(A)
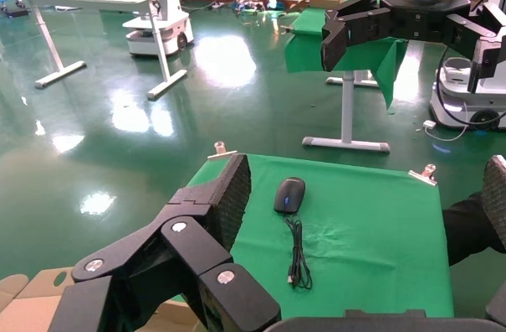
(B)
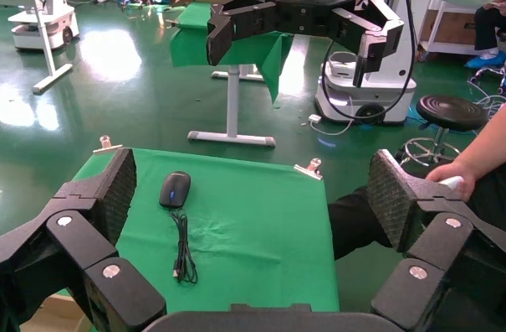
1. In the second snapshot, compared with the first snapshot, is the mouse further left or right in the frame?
left
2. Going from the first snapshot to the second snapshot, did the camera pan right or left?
right
